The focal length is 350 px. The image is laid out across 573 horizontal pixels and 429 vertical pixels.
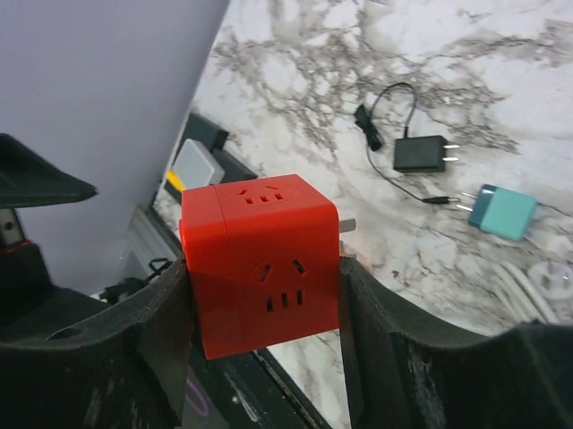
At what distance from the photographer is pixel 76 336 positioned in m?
0.069

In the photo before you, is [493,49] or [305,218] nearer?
[305,218]

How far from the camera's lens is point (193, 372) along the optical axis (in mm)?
114

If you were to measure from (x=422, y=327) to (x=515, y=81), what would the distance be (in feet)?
1.169

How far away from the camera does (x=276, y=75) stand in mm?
543

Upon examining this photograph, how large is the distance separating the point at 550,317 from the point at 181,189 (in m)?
0.539

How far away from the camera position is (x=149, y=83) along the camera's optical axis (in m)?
0.675

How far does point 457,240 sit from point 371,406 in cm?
30.9

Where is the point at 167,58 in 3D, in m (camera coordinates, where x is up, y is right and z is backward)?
(0.307, -0.234, -0.673)

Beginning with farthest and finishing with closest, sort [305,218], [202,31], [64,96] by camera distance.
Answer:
1. [202,31]
2. [64,96]
3. [305,218]

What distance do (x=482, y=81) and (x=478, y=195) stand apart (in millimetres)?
122

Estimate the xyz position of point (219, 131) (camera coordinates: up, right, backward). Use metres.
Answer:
(0.144, -0.117, -0.593)

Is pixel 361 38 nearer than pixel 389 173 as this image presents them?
No

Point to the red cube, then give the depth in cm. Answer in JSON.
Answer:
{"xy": [260, 242], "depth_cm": 12.6}

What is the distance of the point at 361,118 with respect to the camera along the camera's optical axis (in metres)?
0.429

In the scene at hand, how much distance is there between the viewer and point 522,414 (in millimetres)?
35

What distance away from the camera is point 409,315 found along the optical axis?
0.081 m

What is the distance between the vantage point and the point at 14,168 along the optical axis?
206 millimetres
